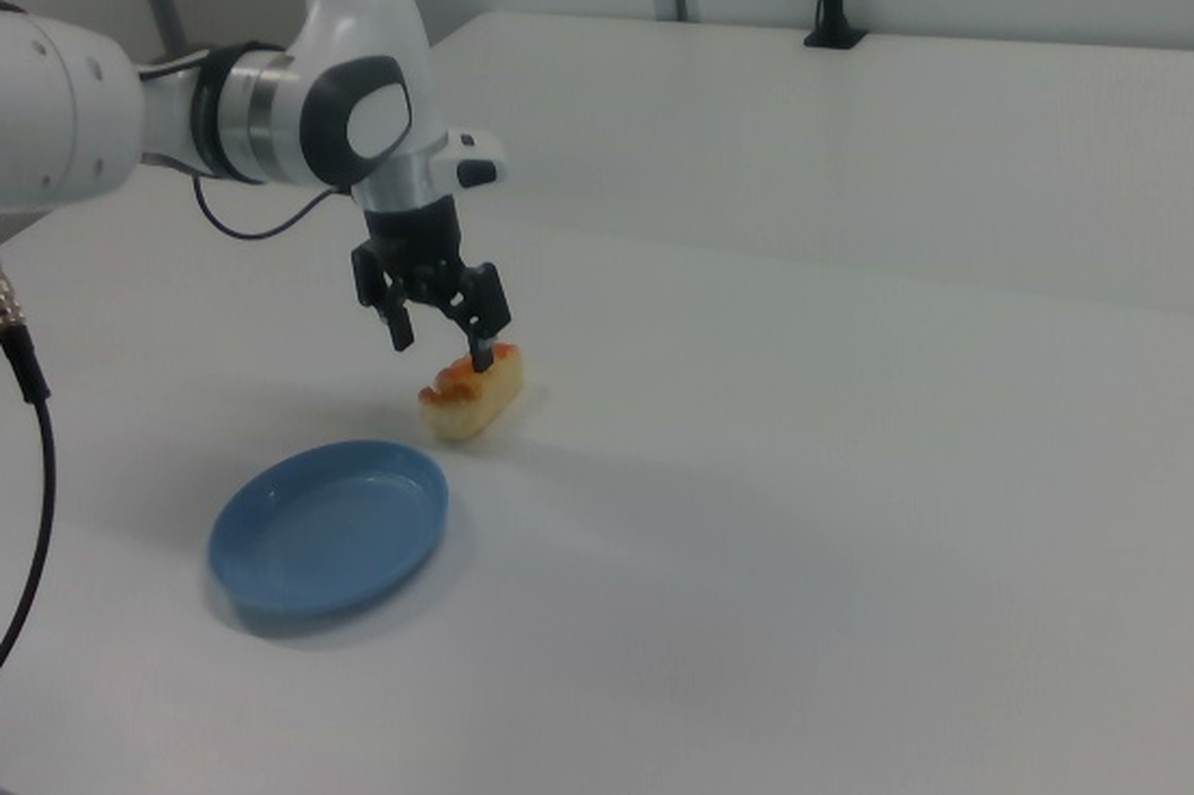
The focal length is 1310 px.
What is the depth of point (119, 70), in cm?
73.8
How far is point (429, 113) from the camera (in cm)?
103.0
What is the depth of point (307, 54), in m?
0.931
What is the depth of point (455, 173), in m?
1.048
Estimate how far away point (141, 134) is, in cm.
75.2
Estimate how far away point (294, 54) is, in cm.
93.4
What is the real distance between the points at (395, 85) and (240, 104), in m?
0.111
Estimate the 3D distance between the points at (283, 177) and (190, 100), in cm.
8.6
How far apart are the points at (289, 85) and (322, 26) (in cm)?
5.9
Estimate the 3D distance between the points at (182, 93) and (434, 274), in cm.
25.5
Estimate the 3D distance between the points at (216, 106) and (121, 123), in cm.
20.5
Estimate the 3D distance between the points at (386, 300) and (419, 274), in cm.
5.1
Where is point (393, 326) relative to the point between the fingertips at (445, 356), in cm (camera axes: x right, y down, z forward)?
-4.6, -2.7, 0.0
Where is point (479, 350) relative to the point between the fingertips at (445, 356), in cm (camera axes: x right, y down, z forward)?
3.6, -0.7, -4.1
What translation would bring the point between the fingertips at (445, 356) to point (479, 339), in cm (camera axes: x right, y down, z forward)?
3.7, -1.7, -4.9
